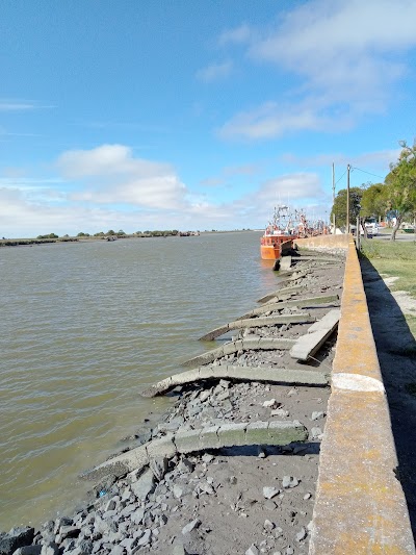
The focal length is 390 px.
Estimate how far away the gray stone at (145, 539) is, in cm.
348.2
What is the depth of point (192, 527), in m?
3.447
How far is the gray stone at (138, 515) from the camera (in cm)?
388.7
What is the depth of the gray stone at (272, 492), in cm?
366.8
